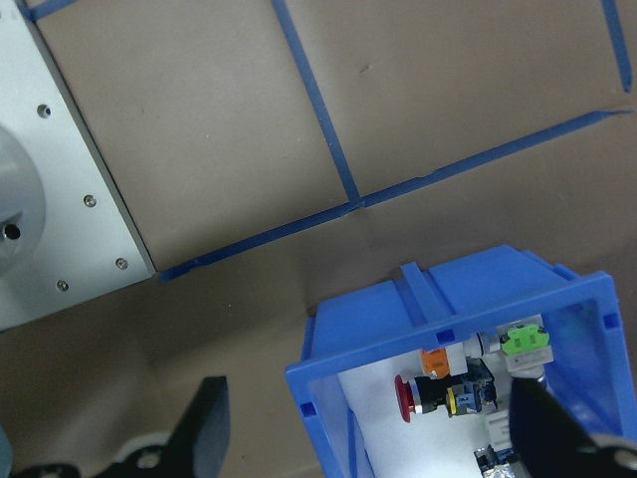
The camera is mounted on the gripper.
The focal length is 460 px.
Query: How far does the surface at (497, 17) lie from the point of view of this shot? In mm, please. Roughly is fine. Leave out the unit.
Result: 362
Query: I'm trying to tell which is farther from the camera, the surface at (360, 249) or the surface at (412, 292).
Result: surface at (360, 249)
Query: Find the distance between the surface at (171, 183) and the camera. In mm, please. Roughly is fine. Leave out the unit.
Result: 400
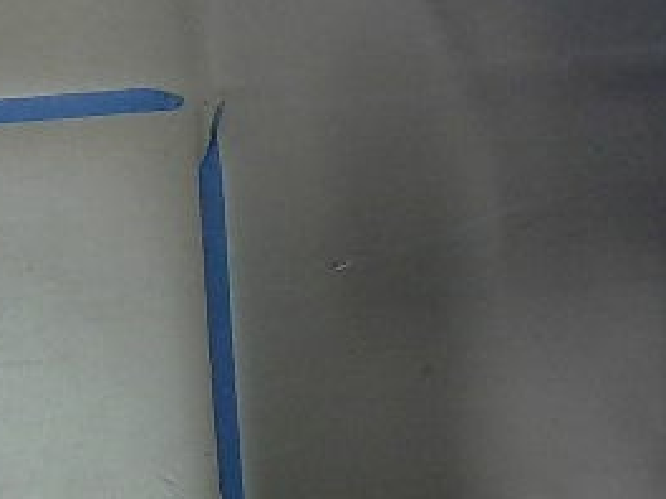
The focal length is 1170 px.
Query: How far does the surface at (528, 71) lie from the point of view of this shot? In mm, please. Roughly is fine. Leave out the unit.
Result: 495
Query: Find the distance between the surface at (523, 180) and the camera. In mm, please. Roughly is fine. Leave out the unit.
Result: 497
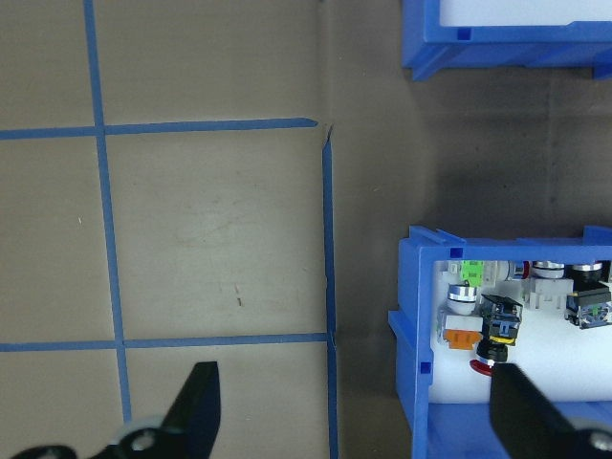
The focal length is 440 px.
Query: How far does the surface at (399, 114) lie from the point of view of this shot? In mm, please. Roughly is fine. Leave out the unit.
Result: 466
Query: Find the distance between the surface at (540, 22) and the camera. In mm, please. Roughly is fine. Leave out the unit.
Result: 442
